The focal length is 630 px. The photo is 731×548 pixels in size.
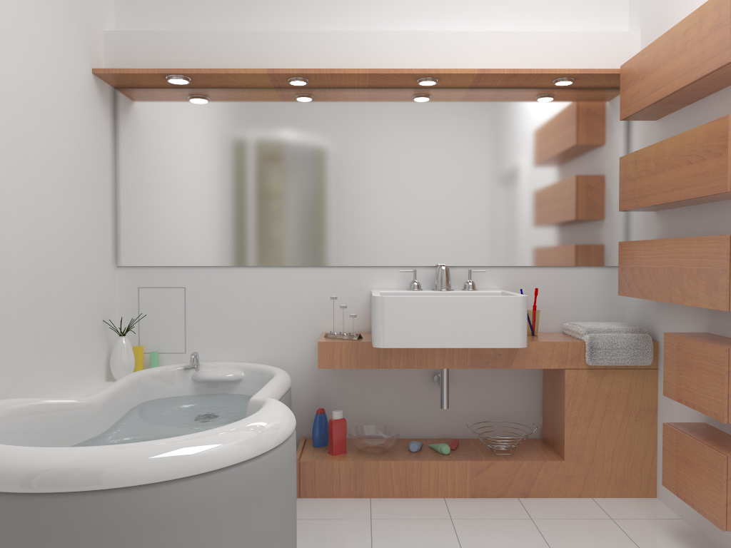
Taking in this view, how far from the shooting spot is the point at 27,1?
233cm

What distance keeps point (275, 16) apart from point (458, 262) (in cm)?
153

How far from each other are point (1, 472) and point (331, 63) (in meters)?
2.28

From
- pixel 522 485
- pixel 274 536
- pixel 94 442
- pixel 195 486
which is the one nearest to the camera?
pixel 195 486

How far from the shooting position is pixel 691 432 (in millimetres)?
2317

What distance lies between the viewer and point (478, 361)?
9.31 feet

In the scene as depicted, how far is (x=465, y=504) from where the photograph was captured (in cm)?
278

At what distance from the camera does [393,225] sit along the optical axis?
125 inches

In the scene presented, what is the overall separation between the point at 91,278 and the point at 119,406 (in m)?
0.66

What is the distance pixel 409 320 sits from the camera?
264 cm

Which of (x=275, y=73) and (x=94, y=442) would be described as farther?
(x=275, y=73)

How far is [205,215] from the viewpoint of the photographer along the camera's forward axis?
10.4 ft

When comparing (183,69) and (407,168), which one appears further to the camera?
(407,168)

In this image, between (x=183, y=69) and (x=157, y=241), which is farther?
(x=157, y=241)

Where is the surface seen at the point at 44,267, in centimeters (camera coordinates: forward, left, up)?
(246, 125, 2)

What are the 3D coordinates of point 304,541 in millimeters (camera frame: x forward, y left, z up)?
(2420, 233, -1022)

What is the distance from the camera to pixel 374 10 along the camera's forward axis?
3153 millimetres

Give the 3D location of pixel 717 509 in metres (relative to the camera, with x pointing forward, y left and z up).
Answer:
(2.07, -1.15, -0.77)

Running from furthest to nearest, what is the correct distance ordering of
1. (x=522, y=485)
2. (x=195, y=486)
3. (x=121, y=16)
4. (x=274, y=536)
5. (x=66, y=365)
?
1. (x=121, y=16)
2. (x=522, y=485)
3. (x=66, y=365)
4. (x=274, y=536)
5. (x=195, y=486)

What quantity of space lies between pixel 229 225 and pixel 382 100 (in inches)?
39.0

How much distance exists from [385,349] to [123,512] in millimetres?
1590

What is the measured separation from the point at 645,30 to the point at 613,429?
185cm

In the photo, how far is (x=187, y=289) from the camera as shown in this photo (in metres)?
3.19
